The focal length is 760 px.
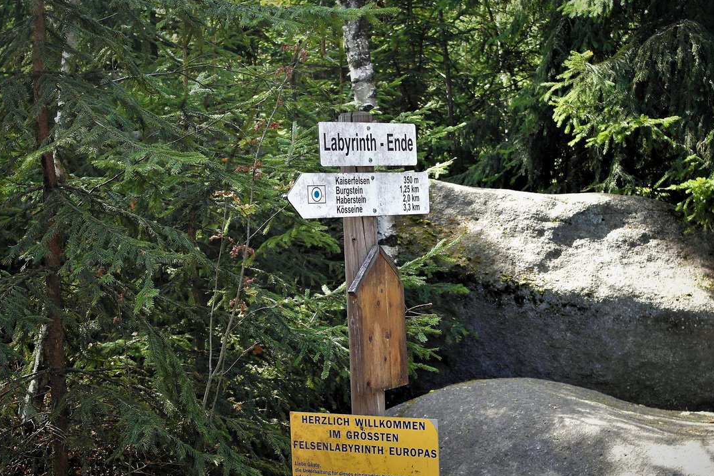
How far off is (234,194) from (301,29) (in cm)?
117

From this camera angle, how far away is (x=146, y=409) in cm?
415

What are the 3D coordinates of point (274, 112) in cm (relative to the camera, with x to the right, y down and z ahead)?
(-51, -78, 485)

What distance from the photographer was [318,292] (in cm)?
686

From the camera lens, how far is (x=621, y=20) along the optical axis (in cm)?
813

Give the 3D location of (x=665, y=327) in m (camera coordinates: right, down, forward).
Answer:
(2.77, 0.80, 6.60)

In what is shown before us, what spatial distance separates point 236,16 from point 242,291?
165 centimetres

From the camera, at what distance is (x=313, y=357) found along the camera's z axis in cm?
501

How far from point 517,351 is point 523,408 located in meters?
1.81

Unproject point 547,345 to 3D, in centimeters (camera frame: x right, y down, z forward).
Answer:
(175, 98, 682)

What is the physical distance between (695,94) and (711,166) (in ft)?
2.42

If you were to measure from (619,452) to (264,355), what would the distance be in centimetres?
254

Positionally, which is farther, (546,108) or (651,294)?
(546,108)

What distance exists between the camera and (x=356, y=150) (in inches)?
143

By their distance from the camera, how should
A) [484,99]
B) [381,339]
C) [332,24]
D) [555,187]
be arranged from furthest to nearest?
[484,99], [555,187], [332,24], [381,339]

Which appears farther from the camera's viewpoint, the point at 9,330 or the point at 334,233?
the point at 334,233

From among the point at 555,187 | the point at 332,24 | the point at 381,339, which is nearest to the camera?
the point at 381,339

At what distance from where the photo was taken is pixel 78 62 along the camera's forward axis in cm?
519

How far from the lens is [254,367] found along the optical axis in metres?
5.78

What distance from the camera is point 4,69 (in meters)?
5.62

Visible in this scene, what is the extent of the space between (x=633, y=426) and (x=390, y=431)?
2.28 metres

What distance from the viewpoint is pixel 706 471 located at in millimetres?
4272

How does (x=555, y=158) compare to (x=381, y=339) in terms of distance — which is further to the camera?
(x=555, y=158)
